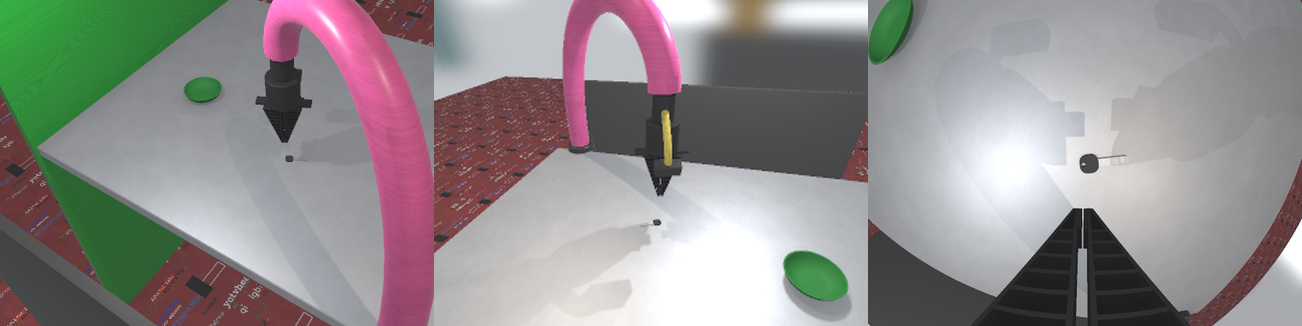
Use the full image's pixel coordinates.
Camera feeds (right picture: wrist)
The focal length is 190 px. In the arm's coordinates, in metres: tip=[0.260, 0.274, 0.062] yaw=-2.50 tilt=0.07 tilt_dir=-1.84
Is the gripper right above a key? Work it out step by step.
Key: at (1098, 162)
Spot straight below the gripper: (1079, 177)
Gap right in the image ≈ 0.018 m
Gap up in the image ≈ 0.016 m
Image right, in the arm's axes = (cos(yaw), sin(yaw)) = (cos(-2.50), sin(-2.50)) = (-0.801, -0.598)
Image up, in the arm's axes = (-sin(yaw), cos(yaw)) = (0.598, -0.801)
Move = gap right × image right + gap up × image up = 0.018 × (-0.801, -0.598) + 0.016 × (0.598, -0.801) = (-0.005, -0.024) m
New position = tip + move = (0.260, 0.274) + (-0.005, -0.024) = (0.255, 0.250) m
Length of the move = √((-0.005)² + (-0.024)²) = 0.025 m
Lined up (within 0.02 m)? 0.025 ≥ 0.02, so no
